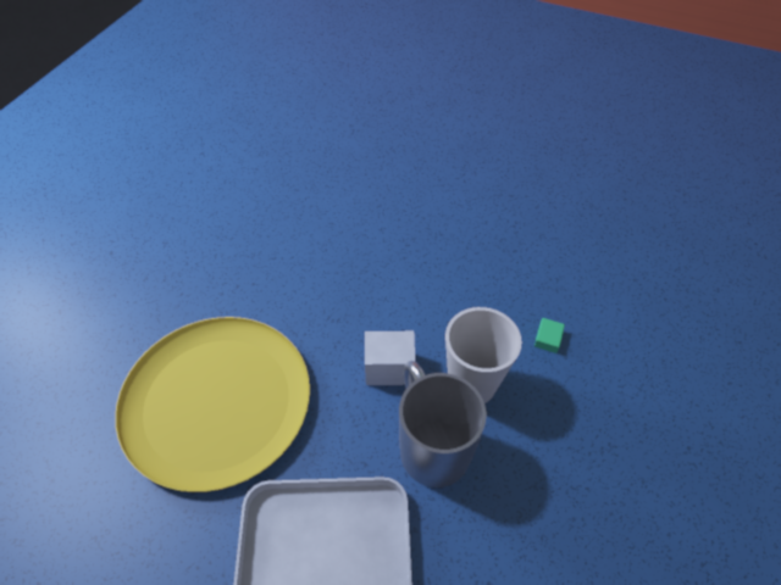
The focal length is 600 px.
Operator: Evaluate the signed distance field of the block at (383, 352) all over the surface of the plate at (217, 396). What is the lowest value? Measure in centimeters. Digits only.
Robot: 5.6
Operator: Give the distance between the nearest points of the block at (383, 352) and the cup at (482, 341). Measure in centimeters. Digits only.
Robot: 3.0
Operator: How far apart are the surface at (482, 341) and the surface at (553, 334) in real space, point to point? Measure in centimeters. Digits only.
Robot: 8.9
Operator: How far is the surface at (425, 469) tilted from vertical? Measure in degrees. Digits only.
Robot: 2
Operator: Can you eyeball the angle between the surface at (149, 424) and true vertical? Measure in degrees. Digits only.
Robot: 89
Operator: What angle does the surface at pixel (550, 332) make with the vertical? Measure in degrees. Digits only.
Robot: 90
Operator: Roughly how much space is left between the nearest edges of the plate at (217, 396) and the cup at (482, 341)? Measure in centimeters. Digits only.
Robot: 13.6
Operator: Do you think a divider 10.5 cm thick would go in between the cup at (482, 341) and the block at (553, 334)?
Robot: nope
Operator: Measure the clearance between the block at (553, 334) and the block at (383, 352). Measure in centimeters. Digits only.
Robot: 12.9
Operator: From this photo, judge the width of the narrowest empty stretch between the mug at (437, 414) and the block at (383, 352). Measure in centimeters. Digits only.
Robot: 0.7
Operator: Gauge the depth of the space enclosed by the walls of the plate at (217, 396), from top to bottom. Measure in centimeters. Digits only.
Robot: 1.2
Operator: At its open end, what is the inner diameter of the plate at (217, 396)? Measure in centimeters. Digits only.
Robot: 18.2
